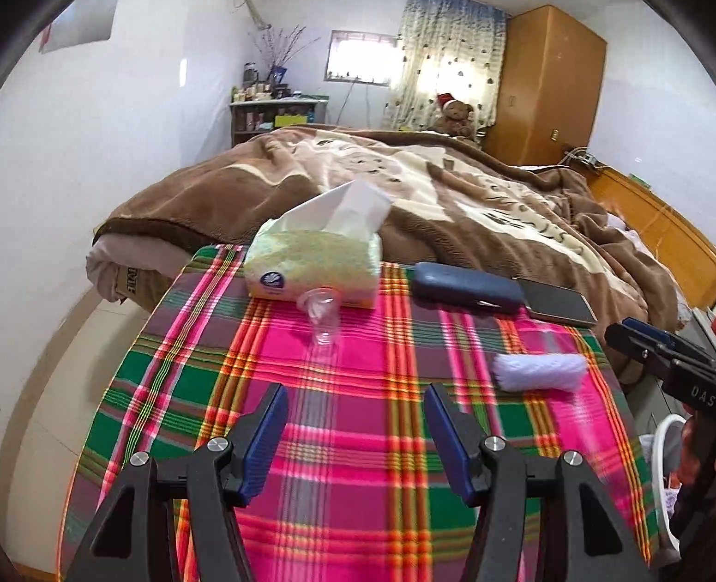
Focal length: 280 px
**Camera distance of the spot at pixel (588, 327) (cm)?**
32.1 centimeters

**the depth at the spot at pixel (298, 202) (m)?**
0.498 meters

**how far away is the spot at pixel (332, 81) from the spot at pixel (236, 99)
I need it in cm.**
81.6 centimeters

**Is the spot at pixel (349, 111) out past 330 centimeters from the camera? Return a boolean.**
false

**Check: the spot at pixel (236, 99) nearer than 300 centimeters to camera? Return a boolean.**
true

